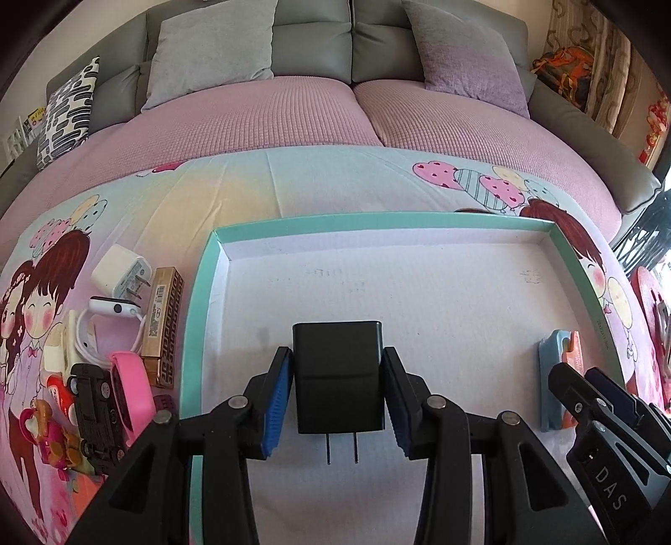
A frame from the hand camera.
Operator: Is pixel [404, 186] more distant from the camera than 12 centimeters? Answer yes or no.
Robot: Yes.
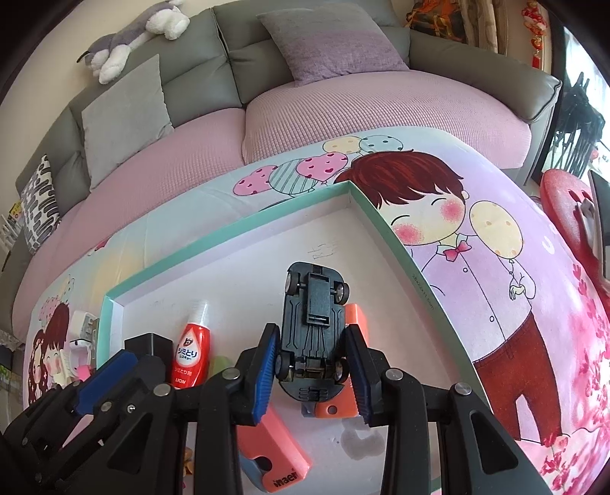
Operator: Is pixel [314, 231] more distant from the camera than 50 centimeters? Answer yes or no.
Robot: No.
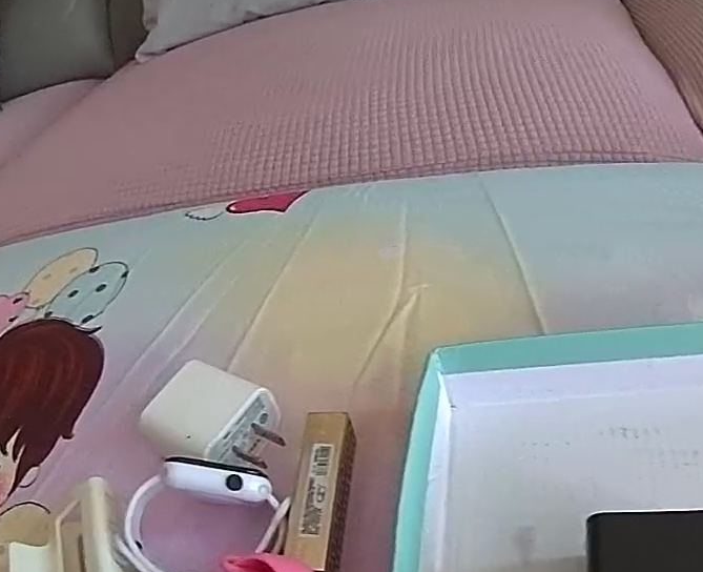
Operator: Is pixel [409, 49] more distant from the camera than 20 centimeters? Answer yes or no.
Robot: Yes.
